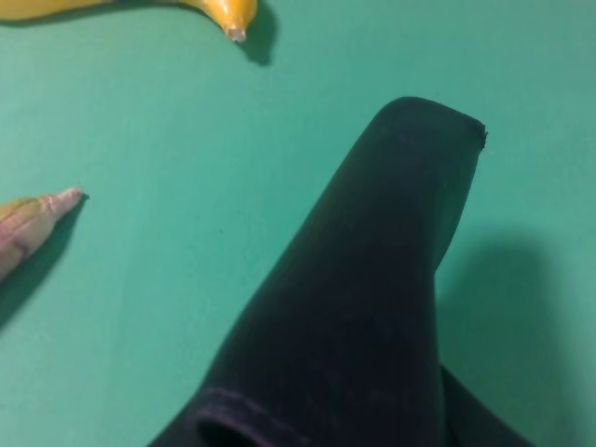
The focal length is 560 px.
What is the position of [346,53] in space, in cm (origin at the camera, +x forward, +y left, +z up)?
(33.2, -3.0, 10.2)

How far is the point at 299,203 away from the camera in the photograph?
288 millimetres

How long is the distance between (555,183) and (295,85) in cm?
14.9

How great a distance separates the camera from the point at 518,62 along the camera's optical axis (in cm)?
31.9

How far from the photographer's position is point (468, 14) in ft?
1.109

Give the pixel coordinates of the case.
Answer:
[373,299]

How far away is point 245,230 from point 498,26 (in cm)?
19.3

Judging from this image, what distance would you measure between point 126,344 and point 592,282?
8.47 inches

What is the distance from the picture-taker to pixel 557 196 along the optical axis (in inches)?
10.98

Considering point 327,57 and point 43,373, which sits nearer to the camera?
point 43,373

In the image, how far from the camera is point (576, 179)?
0.282 m

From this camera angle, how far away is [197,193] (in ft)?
0.971

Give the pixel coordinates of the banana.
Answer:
(223, 10)

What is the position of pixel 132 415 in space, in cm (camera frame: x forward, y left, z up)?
(24.6, 7.1, -8.2)

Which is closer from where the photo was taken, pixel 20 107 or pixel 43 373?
pixel 43 373

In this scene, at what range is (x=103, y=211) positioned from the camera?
29.5cm

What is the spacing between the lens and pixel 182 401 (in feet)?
0.811

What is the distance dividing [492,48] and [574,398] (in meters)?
0.195

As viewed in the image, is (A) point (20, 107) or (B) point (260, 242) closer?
(B) point (260, 242)
